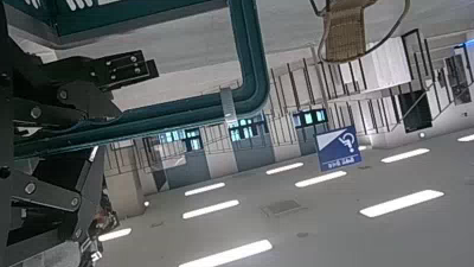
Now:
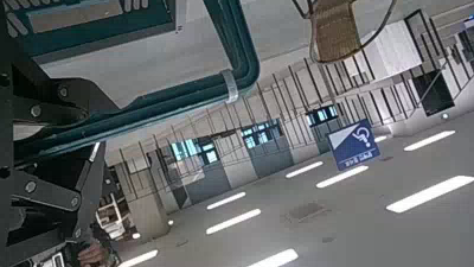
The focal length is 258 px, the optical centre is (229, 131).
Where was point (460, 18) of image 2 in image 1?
[451, 44]
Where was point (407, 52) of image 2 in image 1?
[399, 68]
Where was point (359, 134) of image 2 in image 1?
[345, 139]
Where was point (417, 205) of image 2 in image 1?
[388, 212]
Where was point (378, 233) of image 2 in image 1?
[350, 233]
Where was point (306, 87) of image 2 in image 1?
[300, 87]
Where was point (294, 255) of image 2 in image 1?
[268, 246]
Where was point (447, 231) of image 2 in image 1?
[412, 238]
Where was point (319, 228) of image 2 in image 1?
[294, 223]
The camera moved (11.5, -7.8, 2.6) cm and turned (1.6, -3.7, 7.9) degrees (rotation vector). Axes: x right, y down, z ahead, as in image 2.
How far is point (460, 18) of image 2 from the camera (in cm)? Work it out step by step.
Match in image 1: (451, 44)
Lens distortion: small
With the camera's turn undone = (451, 44) rotated by (-1.6, 3.7, -7.9) degrees = (464, 15)
Parallax in x = 464 - 460 = 4 px, too small to triangulate
Estimated depth: about 477.0 cm
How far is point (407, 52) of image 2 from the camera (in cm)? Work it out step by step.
Match in image 1: (399, 68)
Lens distortion: small
With the camera's turn undone = (399, 68) rotated by (-1.6, 3.7, -7.9) degrees = (412, 48)
Parallax in x = 412 - 407 = 5 px, too small to triangulate
Estimated depth: about 469.1 cm
